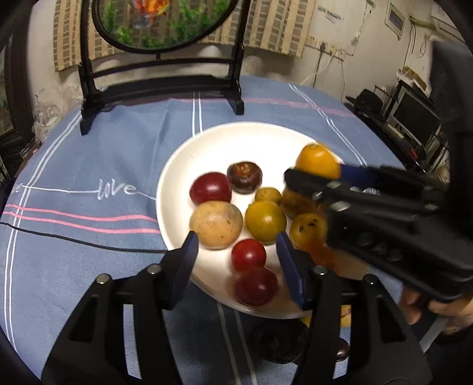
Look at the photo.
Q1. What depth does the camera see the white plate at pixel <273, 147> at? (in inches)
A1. Looks like 10.4 inches.

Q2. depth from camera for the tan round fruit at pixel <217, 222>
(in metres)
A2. Roughly 0.140 metres from the viewpoint.

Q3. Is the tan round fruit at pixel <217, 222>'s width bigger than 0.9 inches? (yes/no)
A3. yes

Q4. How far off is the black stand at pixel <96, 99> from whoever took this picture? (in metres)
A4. Approximately 0.281 metres.

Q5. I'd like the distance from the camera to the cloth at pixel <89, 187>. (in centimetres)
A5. It's about 18.2 centimetres away.

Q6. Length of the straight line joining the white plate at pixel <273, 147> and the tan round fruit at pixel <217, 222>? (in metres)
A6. Somewhere around 0.168 metres.

